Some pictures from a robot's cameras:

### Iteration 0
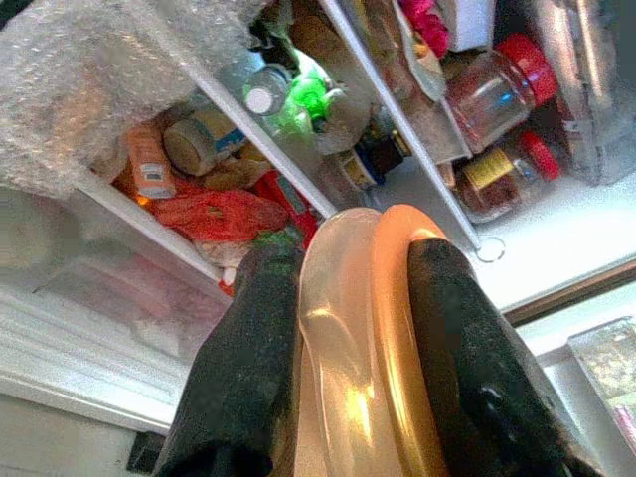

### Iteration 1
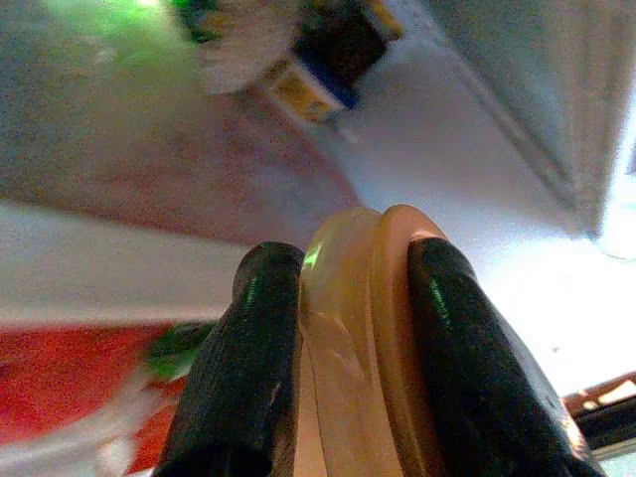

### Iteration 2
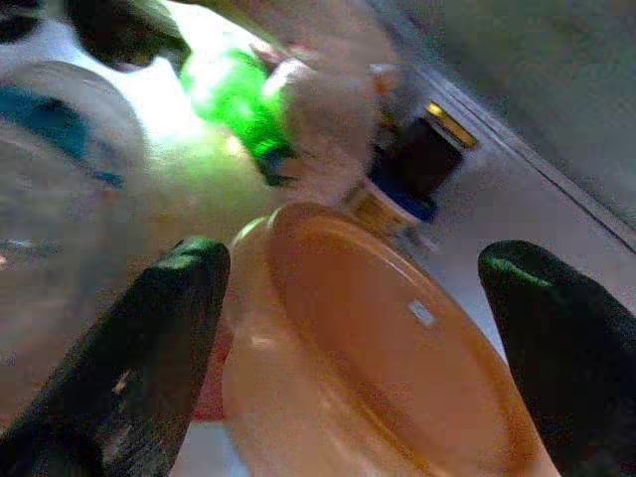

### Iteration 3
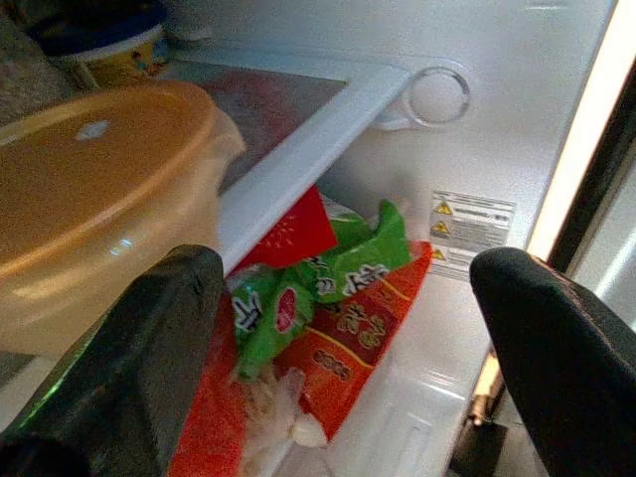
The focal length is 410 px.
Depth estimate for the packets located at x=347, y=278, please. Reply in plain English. I'd estimate 0.302 metres.
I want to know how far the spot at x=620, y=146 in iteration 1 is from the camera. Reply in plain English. That's 0.139 metres.
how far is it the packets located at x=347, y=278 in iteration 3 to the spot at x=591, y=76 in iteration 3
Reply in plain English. ~0.200 metres
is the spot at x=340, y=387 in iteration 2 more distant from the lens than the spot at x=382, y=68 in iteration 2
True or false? False.
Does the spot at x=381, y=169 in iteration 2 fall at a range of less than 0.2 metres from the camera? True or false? False.
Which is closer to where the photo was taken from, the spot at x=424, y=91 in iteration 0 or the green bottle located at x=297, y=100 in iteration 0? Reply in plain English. That would be the spot at x=424, y=91 in iteration 0.
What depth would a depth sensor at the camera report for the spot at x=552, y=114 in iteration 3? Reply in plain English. The camera is 0.258 metres from the spot at x=552, y=114 in iteration 3.
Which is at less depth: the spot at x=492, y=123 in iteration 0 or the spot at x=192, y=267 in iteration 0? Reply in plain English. the spot at x=492, y=123 in iteration 0
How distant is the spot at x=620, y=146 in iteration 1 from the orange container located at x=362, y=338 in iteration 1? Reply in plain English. 0.128 metres
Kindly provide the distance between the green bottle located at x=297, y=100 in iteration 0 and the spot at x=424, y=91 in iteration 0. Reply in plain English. Approximately 0.343 metres.
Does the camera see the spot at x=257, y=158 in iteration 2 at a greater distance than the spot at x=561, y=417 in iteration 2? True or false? True.
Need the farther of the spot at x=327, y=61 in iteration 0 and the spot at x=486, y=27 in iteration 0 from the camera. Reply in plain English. The farther one is the spot at x=327, y=61 in iteration 0.
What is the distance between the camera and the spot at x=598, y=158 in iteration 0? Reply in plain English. Estimated at 0.550 metres.
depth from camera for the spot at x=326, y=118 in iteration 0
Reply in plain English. I'd say 0.689 metres.
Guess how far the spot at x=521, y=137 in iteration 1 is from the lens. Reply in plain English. That's 0.346 metres.
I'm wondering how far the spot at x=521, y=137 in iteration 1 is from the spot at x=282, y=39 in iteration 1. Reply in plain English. It comes to 0.215 metres.
